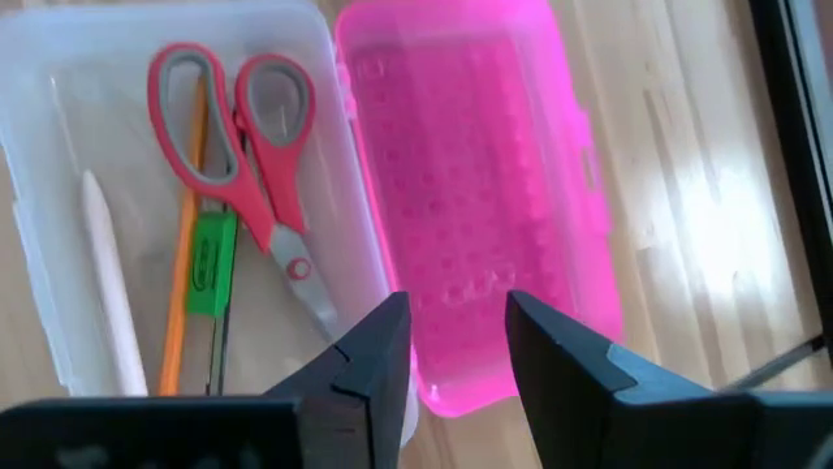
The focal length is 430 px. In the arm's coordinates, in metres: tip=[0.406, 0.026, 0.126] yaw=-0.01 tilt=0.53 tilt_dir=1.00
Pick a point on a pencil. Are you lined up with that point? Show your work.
Pencil: at (175, 334)
Spot straight below the gripper: (372, 288)
Gap right in the picture ≈ -0.096 m
Gap up in the picture ≈ -0.021 m
Picture right, in the arm's axes = (cos(yaw), sin(yaw)) = (cos(-0.01), sin(-0.01)) = (1.000, -0.010)
Picture up, in the arm's axes = (-sin(yaw), cos(yaw)) = (0.010, 1.000)
Move = gap right * picture right + gap up * picture up = -0.096 * (1.000, -0.010) + (-0.021) * (0.010, 1.000) = (-0.096, -0.020) m
New position = tip + move = (0.406, 0.026) + (-0.096, -0.020) = (0.310, 0.006) m
Distance to move = sqrt((-0.096)^2 + (-0.020)^2) = 0.098 m
Lined up (within 0.02 m)? 0.098 >= 0.02, so no
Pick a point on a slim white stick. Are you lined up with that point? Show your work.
Slim white stick: at (96, 213)
Spot straight below the gripper: (372, 288)
Gap right in the picture ≈ -0.131 m
Gap up in the picture ≈ 0.036 m
Picture right, in the arm's axes = (cos(yaw), sin(yaw)) = (cos(-0.01), sin(-0.01)) = (1.000, -0.010)
Picture up, in the arm's axes = (-sin(yaw), cos(yaw)) = (0.010, 1.000)
Move = gap right * picture right + gap up * picture up = -0.131 * (1.000, -0.010) + 0.036 * (0.010, 1.000) = (-0.131, 0.037) m
New position = tip + move = (0.406, 0.026) + (-0.131, 0.037) = (0.275, 0.063) m
Distance to move = sqrt((-0.131)^2 + 0.037^2) = 0.136 m
Lined up (within 0.02 m)? 0.136 >= 0.02, so no
